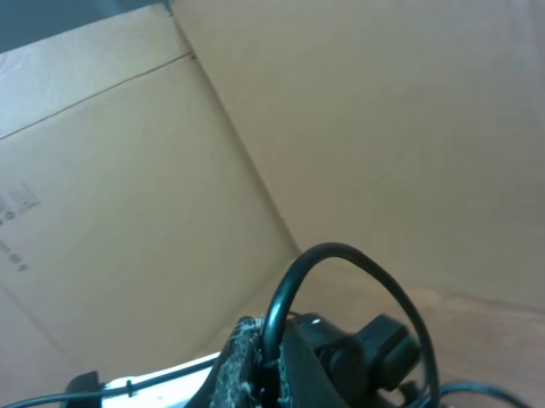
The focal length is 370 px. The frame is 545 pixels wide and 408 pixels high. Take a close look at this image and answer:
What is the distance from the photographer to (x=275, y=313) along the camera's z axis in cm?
8.8

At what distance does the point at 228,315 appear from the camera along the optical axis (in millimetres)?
1059

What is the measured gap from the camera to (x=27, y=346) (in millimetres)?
774

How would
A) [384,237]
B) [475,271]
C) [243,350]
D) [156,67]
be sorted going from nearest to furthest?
[243,350], [475,271], [384,237], [156,67]

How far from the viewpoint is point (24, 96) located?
77.1cm

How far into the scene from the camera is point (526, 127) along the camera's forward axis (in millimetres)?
447

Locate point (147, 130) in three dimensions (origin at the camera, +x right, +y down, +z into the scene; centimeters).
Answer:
(-31.1, -18.2, 91.7)

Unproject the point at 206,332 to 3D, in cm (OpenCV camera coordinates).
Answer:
(-18.2, 35.5, 101.6)

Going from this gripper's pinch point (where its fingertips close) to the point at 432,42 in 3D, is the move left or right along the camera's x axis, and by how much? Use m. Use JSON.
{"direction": "right", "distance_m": 0.205}

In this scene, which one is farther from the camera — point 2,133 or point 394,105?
point 2,133

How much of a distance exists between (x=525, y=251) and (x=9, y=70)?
1.009 m

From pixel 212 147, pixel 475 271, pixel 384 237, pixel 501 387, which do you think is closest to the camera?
pixel 501 387

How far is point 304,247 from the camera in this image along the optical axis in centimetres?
106.6

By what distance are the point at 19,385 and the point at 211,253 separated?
501mm

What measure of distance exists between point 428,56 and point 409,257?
1.370ft

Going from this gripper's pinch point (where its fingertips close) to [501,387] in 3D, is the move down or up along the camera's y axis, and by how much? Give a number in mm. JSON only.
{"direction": "down", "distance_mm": 234}

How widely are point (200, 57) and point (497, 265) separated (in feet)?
2.516

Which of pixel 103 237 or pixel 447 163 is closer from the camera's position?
pixel 447 163

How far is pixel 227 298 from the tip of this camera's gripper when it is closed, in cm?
99.7

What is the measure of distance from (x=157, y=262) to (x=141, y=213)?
130mm

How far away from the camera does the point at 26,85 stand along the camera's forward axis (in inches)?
30.47

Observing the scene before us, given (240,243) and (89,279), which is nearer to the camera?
(89,279)

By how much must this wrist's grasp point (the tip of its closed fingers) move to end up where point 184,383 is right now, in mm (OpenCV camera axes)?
(-76, 118, 218)

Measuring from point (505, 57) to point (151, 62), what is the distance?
78.8cm

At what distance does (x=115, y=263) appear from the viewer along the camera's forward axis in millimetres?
874

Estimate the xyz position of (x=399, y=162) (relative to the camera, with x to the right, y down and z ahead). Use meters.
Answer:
(0.217, -0.071, 0.626)

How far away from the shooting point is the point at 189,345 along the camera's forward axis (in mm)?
987
